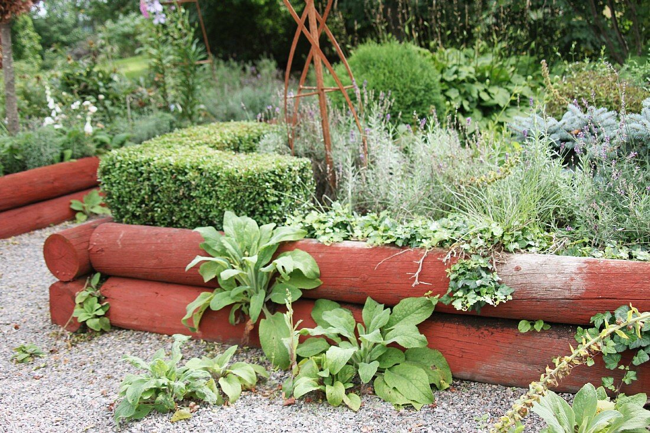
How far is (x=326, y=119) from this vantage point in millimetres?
3936

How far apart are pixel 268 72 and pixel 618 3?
5007 mm

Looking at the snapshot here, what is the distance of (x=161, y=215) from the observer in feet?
12.5

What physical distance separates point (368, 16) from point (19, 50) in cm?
1050

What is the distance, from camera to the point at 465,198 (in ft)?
10.7

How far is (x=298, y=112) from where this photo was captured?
4.87 metres

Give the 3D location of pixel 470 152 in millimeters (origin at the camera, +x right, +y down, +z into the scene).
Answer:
(944, -415, 3625)

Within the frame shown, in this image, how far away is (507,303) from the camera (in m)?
2.68

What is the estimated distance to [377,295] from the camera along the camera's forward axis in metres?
2.99

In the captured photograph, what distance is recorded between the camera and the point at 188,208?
370 centimetres

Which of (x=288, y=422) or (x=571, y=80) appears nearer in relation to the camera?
(x=288, y=422)

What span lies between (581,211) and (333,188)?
1.66 meters

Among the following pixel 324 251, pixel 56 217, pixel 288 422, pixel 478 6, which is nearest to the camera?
pixel 288 422

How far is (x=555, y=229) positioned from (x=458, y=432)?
4.06 feet

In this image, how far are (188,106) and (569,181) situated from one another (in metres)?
4.83

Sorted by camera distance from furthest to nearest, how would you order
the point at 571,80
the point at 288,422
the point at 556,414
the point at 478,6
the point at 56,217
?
the point at 478,6
the point at 56,217
the point at 571,80
the point at 288,422
the point at 556,414

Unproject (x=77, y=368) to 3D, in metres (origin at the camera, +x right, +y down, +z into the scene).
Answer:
(-1.42, 0.87, 3.20)

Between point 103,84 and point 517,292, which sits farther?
point 103,84

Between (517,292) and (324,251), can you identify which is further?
(324,251)

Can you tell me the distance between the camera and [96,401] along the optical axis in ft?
9.26

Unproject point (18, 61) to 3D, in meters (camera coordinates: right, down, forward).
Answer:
(-7.18, -3.64, 13.05)

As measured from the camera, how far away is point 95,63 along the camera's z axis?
7.78 metres

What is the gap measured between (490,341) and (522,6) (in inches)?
213
